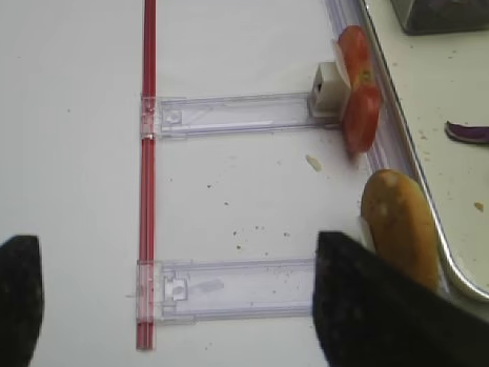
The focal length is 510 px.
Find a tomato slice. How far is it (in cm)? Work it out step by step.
Location: (361, 114)
Opposite edges: (353, 154), (368, 84)
Size in the image = sqrt((368 - 353)^2 + (154 - 84)^2) = 72 px
Physical size: about 5.0 cm
Distance from the camera = focal length * physical size / size in the image = 510 * 5.0 / 72 = 35.4 cm
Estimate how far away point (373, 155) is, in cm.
37.8
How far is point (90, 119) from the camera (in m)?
0.417
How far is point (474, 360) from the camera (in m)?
0.066
